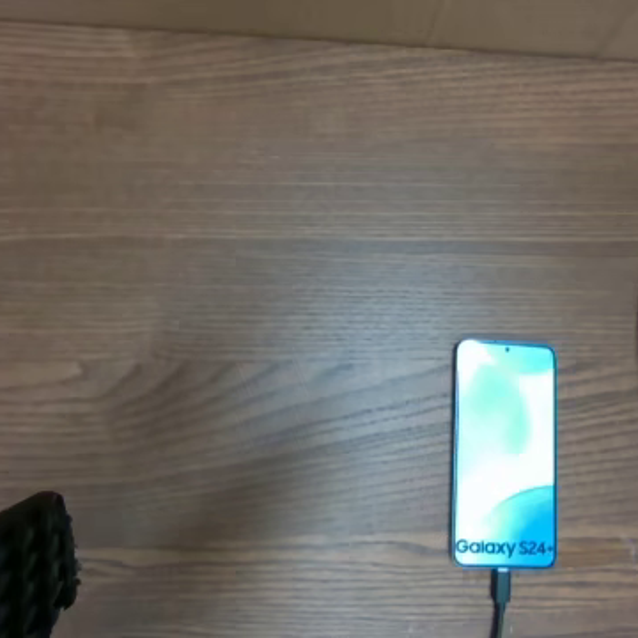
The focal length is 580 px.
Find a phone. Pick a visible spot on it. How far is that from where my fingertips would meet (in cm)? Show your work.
Where the fingertips would meet: at (345, 523), depth ~ 9.5 cm
Phone: at (504, 451), depth ~ 41.2 cm
Ahead = object depth - fingertip depth = 41.2 - 9.5 = 31.7 cm
Right of the fingertips ~ 11.1 cm
Down from the fingertips ~ 6.0 cm
Distance = sqrt(ahead**2 + right**2 + down**2) = sqrt(31.7**2 + 11.1**2 + 6.0**2) = 34.1 cm
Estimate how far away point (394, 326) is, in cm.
42.5
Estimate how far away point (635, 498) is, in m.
0.426
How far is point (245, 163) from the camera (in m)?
0.431
